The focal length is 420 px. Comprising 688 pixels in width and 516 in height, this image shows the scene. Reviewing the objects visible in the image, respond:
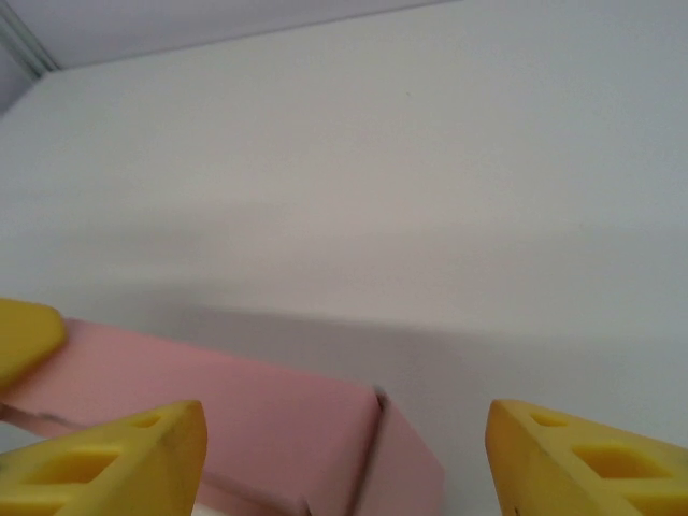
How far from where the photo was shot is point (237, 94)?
0.466 m

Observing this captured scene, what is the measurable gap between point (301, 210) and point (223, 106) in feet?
0.676

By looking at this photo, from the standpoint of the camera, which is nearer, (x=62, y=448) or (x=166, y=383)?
(x=62, y=448)

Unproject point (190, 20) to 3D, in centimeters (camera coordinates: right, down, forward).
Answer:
(-22.3, -34.0, 59.7)

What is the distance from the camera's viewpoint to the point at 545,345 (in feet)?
0.730

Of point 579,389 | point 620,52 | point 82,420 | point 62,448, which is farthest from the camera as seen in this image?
point 620,52

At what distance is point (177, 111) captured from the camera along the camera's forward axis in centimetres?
47.6

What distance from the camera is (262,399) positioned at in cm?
13.8

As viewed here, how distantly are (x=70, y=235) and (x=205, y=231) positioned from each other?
14.7cm

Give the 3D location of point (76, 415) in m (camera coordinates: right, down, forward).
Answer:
(-0.086, 0.050, 0.132)

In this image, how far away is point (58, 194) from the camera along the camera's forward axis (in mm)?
434

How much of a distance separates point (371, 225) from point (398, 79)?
185 mm

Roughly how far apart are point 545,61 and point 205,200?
32.3cm

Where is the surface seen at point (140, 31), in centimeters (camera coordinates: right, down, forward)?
(-31.0, -34.0, 62.7)

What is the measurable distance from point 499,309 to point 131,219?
1.046 feet

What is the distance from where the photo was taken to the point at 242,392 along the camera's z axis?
140 millimetres

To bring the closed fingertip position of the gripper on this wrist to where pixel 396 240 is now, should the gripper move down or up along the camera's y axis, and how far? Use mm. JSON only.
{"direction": "up", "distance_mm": 47}

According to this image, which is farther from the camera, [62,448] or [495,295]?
[495,295]

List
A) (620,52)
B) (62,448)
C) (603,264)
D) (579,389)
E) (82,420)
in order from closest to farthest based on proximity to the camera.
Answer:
(62,448) → (82,420) → (579,389) → (603,264) → (620,52)

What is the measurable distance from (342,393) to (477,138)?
0.262m

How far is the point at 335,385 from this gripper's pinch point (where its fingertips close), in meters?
0.044

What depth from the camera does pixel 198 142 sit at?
42.6 cm

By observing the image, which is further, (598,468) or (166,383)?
(166,383)

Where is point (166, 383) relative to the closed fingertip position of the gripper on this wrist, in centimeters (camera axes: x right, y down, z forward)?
(-6.2, 0.7, 4.7)

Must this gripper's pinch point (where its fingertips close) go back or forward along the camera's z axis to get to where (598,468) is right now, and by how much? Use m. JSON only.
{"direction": "back", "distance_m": 0.021}

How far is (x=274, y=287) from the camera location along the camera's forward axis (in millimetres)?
290

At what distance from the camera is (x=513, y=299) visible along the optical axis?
0.797 feet
